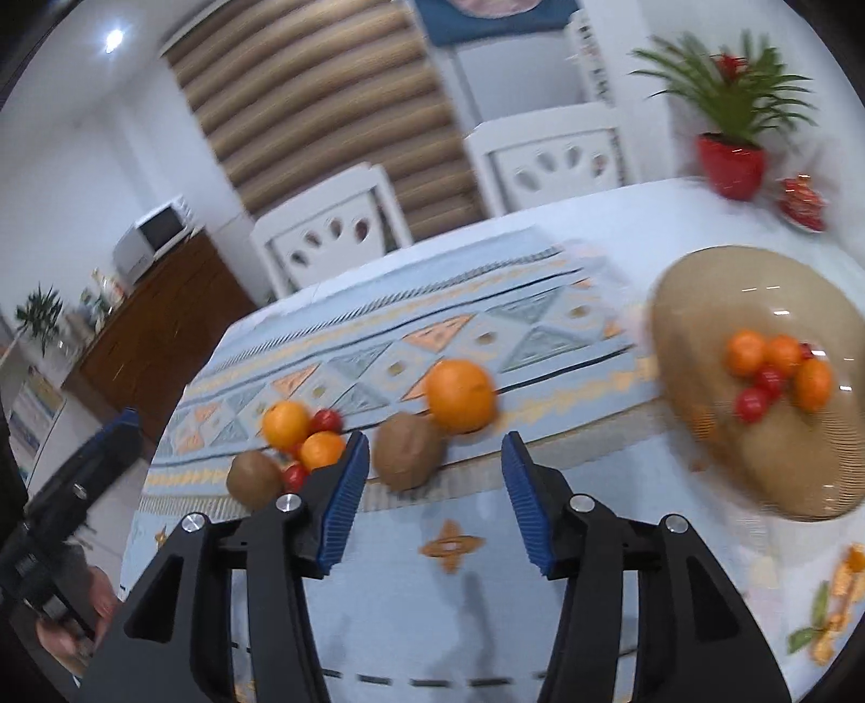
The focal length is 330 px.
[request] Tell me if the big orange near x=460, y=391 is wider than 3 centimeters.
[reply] yes
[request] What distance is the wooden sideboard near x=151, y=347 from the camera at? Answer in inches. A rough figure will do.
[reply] Looks like 42 inches.
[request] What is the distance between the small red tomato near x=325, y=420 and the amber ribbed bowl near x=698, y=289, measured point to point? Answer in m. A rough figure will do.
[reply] Just about 0.38 meters.
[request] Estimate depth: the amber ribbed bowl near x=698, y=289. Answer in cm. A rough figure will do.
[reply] Depth: 23 centimeters.
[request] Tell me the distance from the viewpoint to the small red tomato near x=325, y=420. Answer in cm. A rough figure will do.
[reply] That's 31 centimeters.
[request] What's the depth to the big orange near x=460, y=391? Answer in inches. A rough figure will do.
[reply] The big orange near x=460, y=391 sits about 10 inches away.
